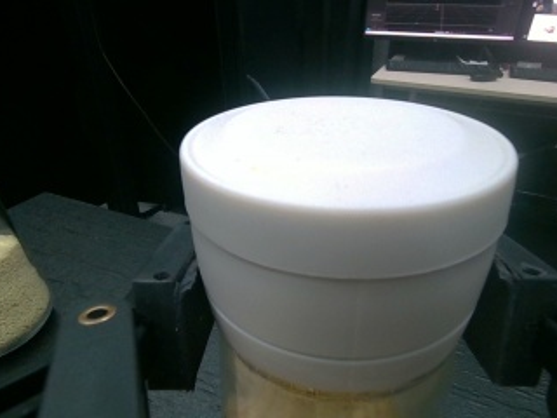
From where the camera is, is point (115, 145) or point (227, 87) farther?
point (227, 87)

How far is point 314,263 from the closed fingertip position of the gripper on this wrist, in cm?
6.0

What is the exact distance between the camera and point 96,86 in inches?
47.93

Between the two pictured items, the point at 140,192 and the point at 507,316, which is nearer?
the point at 507,316

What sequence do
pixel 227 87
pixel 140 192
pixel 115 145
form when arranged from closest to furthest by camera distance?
pixel 115 145, pixel 140 192, pixel 227 87

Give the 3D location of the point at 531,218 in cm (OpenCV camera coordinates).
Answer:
(77.5, 2.9, 112.0)

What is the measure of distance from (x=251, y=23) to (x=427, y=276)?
1948 millimetres

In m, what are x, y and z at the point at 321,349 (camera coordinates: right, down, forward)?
(0.007, 0.022, 0.060)

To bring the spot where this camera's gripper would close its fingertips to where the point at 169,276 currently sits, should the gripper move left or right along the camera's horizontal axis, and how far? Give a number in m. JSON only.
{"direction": "left", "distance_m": 0.034}

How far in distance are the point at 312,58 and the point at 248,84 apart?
28.30 inches

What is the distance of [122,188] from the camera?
141.3 centimetres

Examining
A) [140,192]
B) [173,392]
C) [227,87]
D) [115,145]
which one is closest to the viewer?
[173,392]

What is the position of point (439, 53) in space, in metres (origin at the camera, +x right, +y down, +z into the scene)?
(0.807, -0.780, 1.856)

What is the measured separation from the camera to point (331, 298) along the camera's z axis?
2.16 inches

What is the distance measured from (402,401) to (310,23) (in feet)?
7.781

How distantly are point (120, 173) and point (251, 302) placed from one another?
4.746ft

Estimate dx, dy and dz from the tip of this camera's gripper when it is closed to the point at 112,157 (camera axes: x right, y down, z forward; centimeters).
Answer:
(-59.1, -18.7, 122.4)

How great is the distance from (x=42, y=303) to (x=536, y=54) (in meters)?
2.076

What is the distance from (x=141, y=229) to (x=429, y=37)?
1.861 meters

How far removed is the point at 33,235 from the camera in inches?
12.85

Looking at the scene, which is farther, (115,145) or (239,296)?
(115,145)

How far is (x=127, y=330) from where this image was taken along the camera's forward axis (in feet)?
0.202

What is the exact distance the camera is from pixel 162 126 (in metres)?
1.465

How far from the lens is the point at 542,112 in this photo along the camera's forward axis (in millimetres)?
1789

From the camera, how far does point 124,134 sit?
1.349 metres

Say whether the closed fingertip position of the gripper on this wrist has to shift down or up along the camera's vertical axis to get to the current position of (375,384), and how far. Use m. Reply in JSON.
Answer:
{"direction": "down", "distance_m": 0.022}

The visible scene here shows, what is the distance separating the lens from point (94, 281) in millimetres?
277
